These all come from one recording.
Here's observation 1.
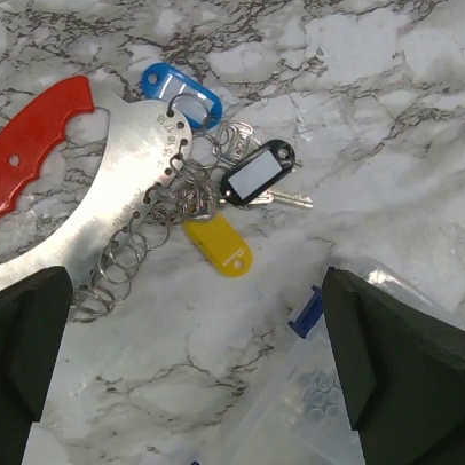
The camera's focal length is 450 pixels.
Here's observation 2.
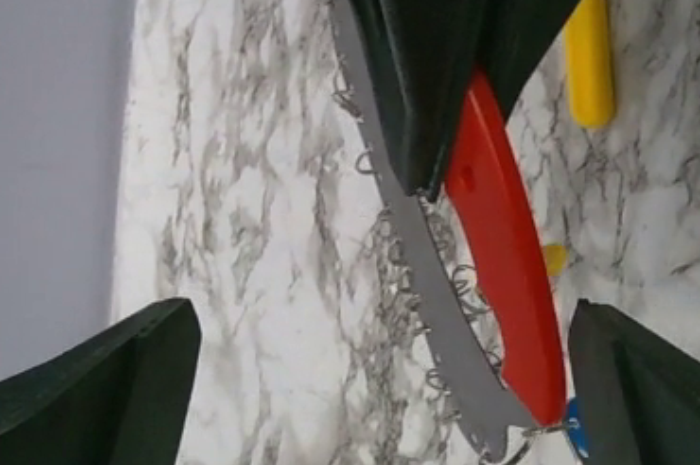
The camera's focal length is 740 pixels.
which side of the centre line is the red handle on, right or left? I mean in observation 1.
left
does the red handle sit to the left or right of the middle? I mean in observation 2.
right
